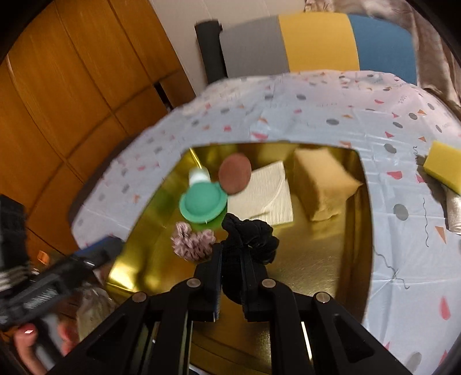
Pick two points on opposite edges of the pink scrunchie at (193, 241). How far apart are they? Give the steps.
True span ≈ 4.0 cm
Edges: (187, 261), (195, 231)
Apparent span = √((195 − 187)² + (261 − 231)²) = 31 px
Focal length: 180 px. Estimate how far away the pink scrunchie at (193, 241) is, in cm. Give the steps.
Depth = focal length × true span ÷ apparent span = 180 × 4.0 ÷ 31 = 23.2 cm
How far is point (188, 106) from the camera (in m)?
0.715
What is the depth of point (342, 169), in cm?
15.6
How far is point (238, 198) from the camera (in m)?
0.240
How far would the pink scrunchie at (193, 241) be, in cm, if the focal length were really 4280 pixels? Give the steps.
Depth = focal length × true span ÷ apparent span = 4280 × 4.0 ÷ 31 = 552.3 cm
